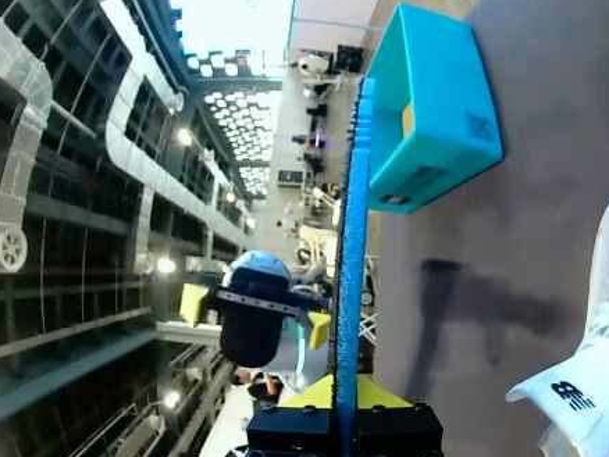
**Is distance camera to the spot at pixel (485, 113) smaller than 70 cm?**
Yes

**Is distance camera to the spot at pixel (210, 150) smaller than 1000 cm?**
Yes

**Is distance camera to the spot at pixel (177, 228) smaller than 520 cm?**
No

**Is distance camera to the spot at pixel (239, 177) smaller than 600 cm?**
No

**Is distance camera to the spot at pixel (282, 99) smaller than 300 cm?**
No

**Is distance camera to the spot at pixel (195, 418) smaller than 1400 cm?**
Yes

